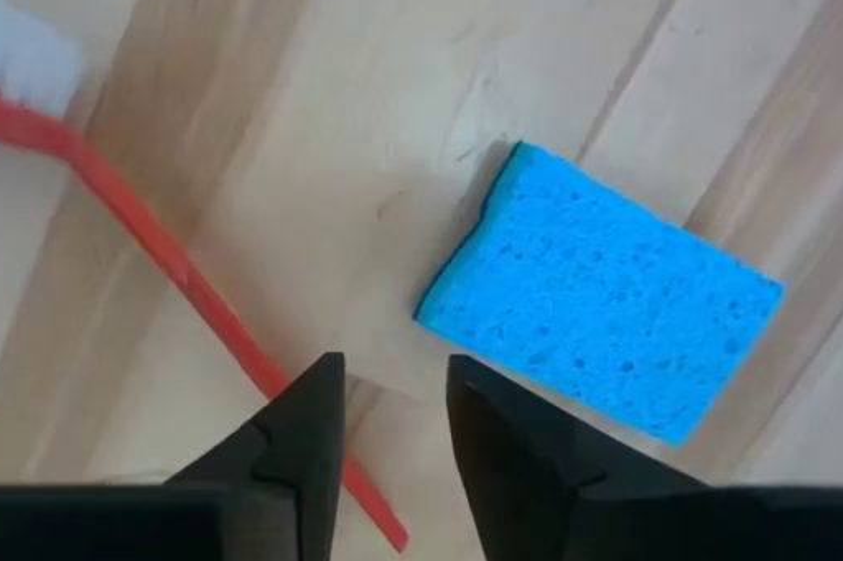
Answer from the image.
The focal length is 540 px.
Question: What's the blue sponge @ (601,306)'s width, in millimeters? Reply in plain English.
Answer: A gripper closing on the blue sponge @ (601,306) needs an opening of about 62 mm.

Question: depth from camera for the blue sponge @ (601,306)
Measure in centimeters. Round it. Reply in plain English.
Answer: The blue sponge @ (601,306) sits 17 cm from the camera.

